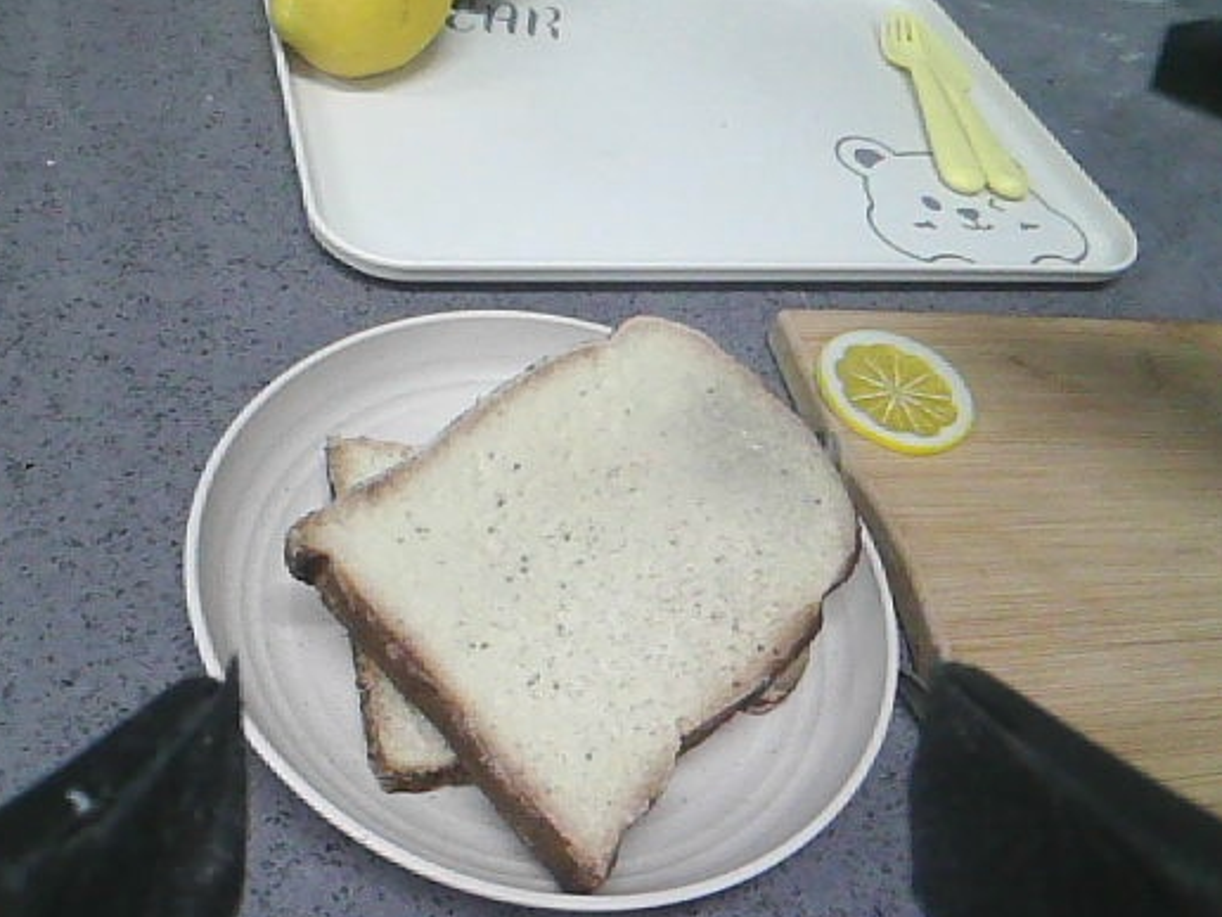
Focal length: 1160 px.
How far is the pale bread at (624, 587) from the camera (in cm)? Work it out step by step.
Physical size ~ 10.3 cm
Edges: (472, 410), (730, 710)
Size in pixels = sqrt((730 - 472)**2 + (710 - 410)**2) = 396 px
Distance = focal length * physical size / size in pixels = 1160 * 10.3 / 396 = 30.2 cm
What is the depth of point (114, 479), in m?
0.339
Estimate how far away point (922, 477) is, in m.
0.406
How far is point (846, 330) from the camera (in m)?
0.444
